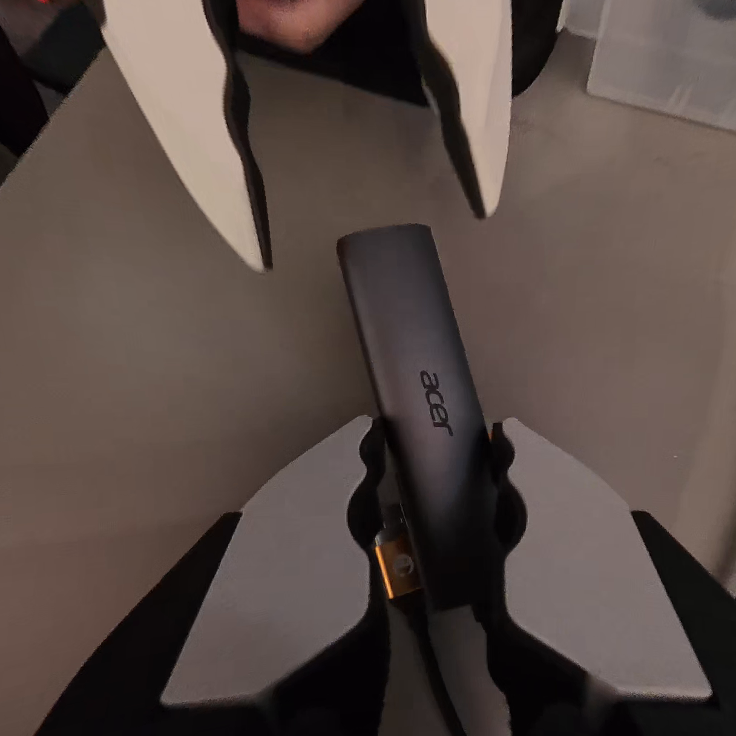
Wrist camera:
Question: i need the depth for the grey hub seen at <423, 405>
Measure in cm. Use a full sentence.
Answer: Looking through the camera, the grey hub seen at <423, 405> is about 13.5 centimetres away.

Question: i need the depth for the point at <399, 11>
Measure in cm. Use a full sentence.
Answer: Looking through the camera, the point at <399, 11> is about 24.3 centimetres away.

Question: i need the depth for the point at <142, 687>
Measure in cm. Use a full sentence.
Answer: Looking through the camera, the point at <142, 687> is about 6.3 centimetres away.

